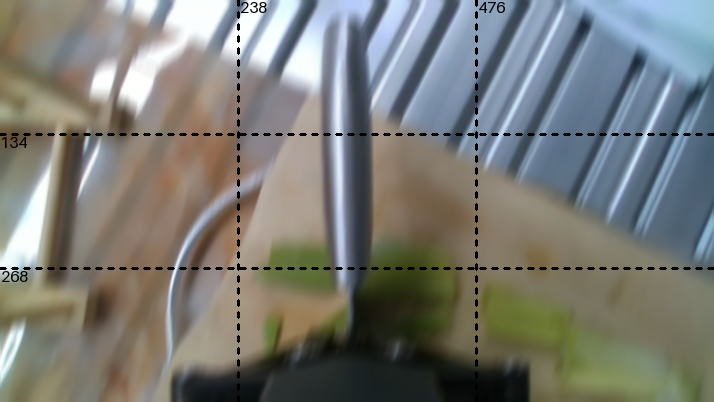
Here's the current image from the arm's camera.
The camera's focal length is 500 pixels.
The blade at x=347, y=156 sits 0.153 m from the camera.
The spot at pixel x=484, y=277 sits 0.283 m from the camera.
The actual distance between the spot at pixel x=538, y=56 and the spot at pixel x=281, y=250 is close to 0.198 m.
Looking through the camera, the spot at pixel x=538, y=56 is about 0.317 m away.
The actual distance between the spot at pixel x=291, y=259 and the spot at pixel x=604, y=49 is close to 0.232 m.
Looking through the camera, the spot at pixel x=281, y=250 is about 0.283 m away.
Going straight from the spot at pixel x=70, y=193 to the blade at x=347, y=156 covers 0.227 m.
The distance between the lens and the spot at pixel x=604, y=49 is 0.317 m.
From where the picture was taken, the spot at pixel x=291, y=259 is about 0.282 m away.
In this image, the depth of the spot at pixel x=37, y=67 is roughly 0.311 m.
